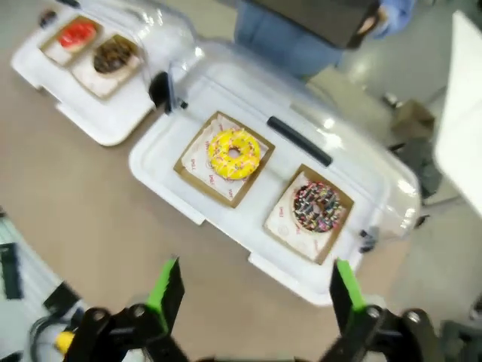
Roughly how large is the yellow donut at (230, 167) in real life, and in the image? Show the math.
Physical span ≈ 9.2 cm
Edges: (208, 154), (260, 154)
Span in the image = 260 − 208 = 52 px
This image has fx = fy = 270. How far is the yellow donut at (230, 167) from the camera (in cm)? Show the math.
Depth = focal length × physical span / span in the image = 270 × 9.2 / 52 = 47.8 cm
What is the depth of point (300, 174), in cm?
50.0
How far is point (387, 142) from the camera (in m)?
1.702
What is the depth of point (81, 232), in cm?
44.1
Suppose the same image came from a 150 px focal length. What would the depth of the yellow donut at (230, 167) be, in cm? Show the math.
Depth = focal length × physical span / span in the image = 150 × 9.2 / 52 = 26.5 cm
